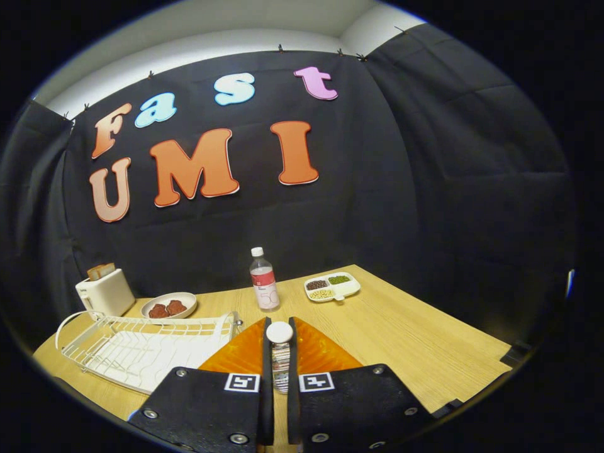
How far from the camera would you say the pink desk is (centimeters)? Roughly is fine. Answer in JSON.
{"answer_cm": null}

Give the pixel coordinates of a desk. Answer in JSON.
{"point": [423, 340]}

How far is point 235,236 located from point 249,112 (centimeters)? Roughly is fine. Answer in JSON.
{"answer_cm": 56}

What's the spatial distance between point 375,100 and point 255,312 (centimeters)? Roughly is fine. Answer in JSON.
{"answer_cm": 110}

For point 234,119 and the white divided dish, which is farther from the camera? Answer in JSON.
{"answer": "point 234,119"}

